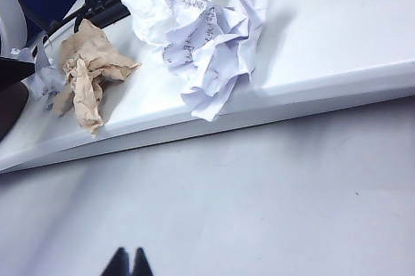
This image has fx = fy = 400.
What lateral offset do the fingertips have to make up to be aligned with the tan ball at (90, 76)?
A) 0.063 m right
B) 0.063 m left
B)

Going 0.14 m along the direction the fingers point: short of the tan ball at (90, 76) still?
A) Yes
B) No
A)

